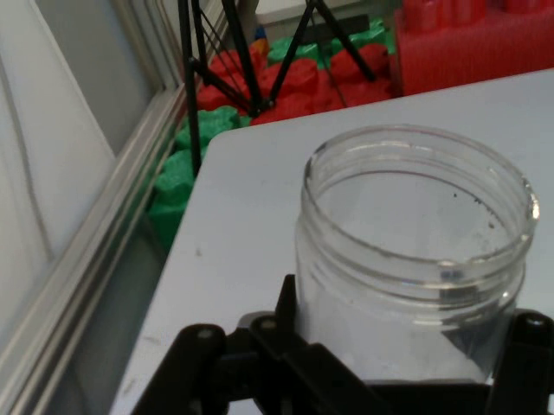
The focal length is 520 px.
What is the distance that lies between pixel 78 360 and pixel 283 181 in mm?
375

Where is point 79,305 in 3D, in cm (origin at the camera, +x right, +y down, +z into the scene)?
(-24.2, 12.0, 64.8)

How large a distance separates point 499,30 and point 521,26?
0.097ft

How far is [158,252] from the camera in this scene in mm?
1035

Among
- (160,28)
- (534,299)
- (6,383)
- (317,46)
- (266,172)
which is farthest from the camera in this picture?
(317,46)

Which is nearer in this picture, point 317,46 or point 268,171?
point 268,171

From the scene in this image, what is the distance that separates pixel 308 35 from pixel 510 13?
508 mm

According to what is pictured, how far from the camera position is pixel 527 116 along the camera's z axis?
0.674 metres

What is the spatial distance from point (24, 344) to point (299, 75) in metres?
0.710

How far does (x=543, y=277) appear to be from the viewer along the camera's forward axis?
479mm

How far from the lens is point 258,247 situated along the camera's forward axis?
0.608 m

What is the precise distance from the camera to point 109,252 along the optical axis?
73.2 cm

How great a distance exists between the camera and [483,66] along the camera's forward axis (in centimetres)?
79.8

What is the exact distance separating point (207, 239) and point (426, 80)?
436mm

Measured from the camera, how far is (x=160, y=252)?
1045mm

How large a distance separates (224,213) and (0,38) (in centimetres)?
37.4

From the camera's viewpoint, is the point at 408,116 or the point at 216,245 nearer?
the point at 216,245

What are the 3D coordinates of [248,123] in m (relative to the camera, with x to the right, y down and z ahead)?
(-0.056, -0.165, 1.013)

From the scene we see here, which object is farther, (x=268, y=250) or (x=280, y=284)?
(x=268, y=250)

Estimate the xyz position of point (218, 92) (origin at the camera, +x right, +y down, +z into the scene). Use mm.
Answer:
(-121, -240, 1093)

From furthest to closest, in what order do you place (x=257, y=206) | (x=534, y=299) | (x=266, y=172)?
1. (x=266, y=172)
2. (x=257, y=206)
3. (x=534, y=299)

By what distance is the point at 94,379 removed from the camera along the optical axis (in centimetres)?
76.6

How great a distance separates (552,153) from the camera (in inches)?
23.93
